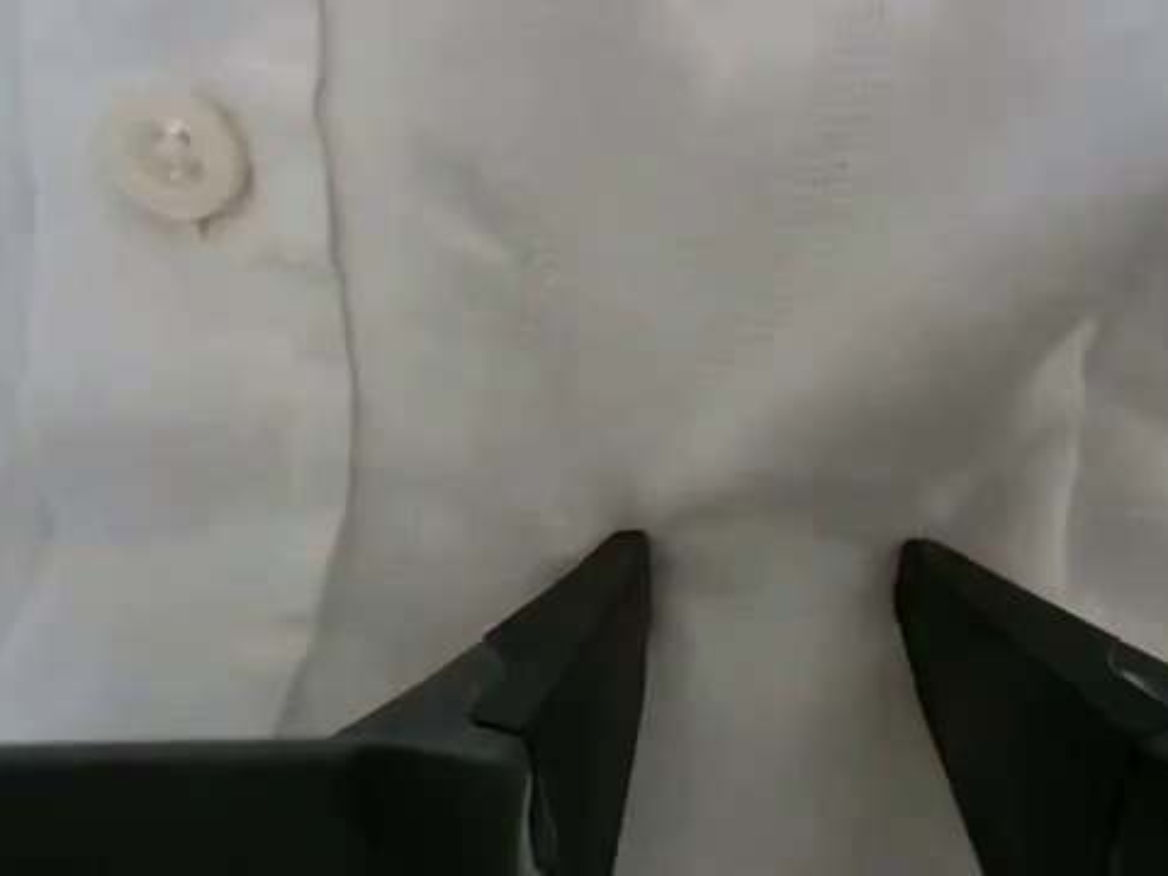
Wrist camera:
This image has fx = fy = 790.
Prompt: Would you mind estimating how wide the button is? [cm] No need to be exact.
Response: ~2 cm

Prompt: How far is the button from me, looking through this camera? [cm] No need to be exact.
Response: ~10 cm

Prompt: please estimate depth for the white garment
[cm] No need to be exact.
Response: ~10 cm

